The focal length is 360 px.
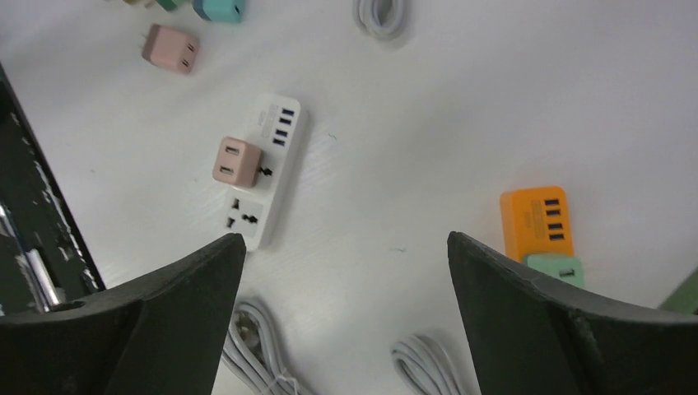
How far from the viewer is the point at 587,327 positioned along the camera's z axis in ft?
0.204

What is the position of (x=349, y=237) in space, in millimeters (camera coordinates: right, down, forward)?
(2, 40, 368)

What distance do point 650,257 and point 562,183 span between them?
0.105m

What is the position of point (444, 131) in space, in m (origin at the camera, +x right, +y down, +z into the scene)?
(0.100, -0.069, 0.364)

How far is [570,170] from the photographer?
34.7cm

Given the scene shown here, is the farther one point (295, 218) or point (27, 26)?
point (27, 26)

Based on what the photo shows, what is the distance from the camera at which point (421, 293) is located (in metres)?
0.356

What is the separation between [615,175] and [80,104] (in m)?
0.586

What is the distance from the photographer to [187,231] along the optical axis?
390 millimetres

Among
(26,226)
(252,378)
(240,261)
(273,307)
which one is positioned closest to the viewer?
(240,261)

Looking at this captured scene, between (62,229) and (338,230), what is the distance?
321 millimetres

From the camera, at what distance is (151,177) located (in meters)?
0.399

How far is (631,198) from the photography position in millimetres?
339

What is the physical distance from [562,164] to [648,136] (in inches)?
3.30

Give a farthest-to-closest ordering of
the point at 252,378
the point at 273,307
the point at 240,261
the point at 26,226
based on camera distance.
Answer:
the point at 26,226 → the point at 273,307 → the point at 252,378 → the point at 240,261

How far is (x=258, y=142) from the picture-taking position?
1.161 feet

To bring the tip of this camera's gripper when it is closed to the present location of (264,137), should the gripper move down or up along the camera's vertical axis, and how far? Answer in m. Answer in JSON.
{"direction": "up", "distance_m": 0.078}

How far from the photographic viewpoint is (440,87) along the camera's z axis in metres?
0.367

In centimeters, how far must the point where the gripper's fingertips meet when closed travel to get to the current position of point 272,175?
21.8

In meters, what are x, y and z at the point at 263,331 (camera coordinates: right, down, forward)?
(-0.083, 0.132, 0.354)

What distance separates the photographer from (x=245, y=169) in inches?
12.58

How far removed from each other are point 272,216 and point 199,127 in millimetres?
136

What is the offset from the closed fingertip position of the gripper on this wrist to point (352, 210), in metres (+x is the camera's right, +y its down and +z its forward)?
(0.007, -0.005, 0.220)

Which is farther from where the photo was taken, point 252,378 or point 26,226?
point 26,226

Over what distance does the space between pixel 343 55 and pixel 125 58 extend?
0.843ft

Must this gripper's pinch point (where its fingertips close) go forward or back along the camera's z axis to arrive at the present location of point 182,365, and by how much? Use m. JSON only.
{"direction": "back", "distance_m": 0.054}

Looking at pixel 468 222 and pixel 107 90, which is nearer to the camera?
pixel 468 222
